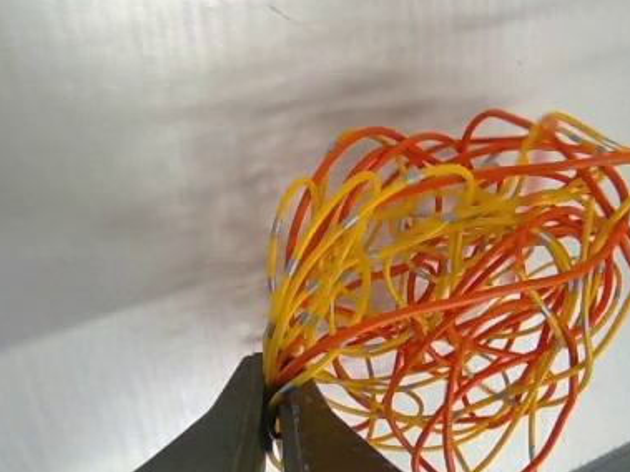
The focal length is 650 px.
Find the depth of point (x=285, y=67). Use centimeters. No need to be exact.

16 cm

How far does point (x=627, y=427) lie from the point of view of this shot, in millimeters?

295 mm

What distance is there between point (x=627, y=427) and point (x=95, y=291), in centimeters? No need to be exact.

25 cm

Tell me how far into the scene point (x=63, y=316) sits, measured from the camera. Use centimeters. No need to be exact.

15 cm

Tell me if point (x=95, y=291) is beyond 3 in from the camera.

yes

